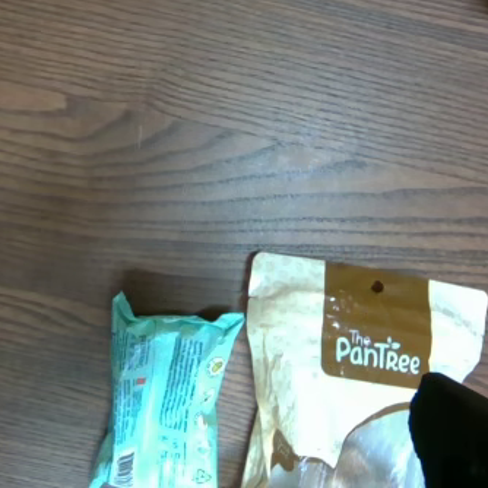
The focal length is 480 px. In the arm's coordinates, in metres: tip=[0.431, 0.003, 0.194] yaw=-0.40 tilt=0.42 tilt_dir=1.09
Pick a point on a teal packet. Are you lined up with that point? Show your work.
Teal packet: at (170, 349)
Where the gripper would land: (170, 268)
Error right in the picture: about 0.000 m
Error up in the picture: about -0.042 m
Picture right, in the arm's axes = (cos(yaw), sin(yaw)) = (cos(-0.40), sin(-0.40)) = (0.921, -0.389)
Picture up, in the arm's axes = (-sin(yaw), cos(yaw)) = (0.389, 0.921)
Move = error right * picture right + error up * picture up = 0.000 * (0.921, -0.389) + (-0.042) * (0.389, 0.921) = (-0.016, -0.039) m
Goal = tip + move = (0.431, 0.003) + (-0.016, -0.039) = (0.415, -0.036) m
Length of the move = sqrt((-0.016)^2 + (-0.039)^2) = 0.042 m
Lined up (within 0.02 m)? 0.042 >= 0.02, so no
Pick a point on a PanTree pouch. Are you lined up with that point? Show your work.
PanTree pouch: at (354, 328)
Where the gripper would land: (170, 268)
Error right in the picture: about 0.106 m
Error up in the picture: about -0.031 m
Picture right, in the arm's axes = (cos(yaw), sin(yaw)) = (cos(-0.40), sin(-0.40)) = (0.921, -0.389)
Picture up, in the arm's axes = (-sin(yaw), cos(yaw)) = (0.389, 0.921)
Move = error right * picture right + error up * picture up = 0.106 * (0.921, -0.389) + (-0.031) * (0.389, 0.921) = (0.086, -0.070) m
Goal = tip + move = (0.431, 0.003) + (0.086, -0.070) = (0.517, -0.067) m
Length of the move = sqrt(0.086^2 + (-0.070)^2) = 0.111 m
Lined up (within 0.02 m)? 0.111 >= 0.02, so no
